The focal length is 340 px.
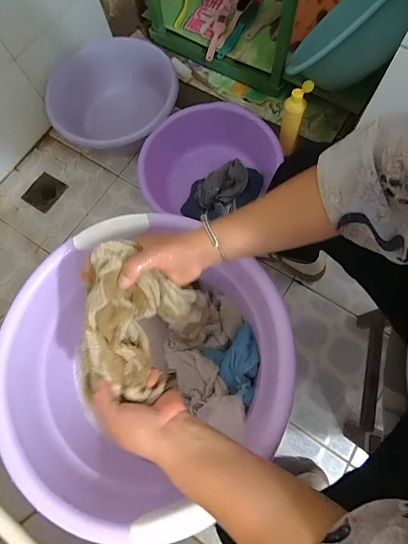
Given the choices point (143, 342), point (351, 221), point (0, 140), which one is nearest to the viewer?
point (351, 221)

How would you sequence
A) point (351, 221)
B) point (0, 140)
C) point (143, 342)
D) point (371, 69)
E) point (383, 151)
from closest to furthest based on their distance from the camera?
point (383, 151)
point (351, 221)
point (143, 342)
point (371, 69)
point (0, 140)

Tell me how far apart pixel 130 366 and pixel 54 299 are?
0.674 ft

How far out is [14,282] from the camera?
0.954 meters

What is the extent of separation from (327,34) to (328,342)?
861mm

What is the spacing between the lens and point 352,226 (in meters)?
0.377

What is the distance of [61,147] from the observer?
105.9 centimetres

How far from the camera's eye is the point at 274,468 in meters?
0.347

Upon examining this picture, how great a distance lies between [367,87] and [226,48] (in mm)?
450

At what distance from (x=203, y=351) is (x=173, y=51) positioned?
100.3cm

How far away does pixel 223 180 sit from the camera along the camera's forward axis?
89.3cm

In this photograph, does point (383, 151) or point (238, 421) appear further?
point (238, 421)

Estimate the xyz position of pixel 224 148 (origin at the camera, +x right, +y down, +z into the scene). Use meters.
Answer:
(0.057, -0.347, 0.925)

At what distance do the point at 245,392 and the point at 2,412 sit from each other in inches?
12.61

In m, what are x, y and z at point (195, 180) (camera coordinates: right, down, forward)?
(-0.025, -0.270, 0.982)

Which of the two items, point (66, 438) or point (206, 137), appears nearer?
point (66, 438)

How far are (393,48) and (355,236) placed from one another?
0.697 m

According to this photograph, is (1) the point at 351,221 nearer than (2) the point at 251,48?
Yes

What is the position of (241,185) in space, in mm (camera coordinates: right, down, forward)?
(101, -239, 909)

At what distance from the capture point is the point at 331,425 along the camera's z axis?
80.0 centimetres

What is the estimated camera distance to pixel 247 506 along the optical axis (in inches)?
12.60

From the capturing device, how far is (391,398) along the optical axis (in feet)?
1.904

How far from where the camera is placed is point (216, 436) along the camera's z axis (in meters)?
0.362
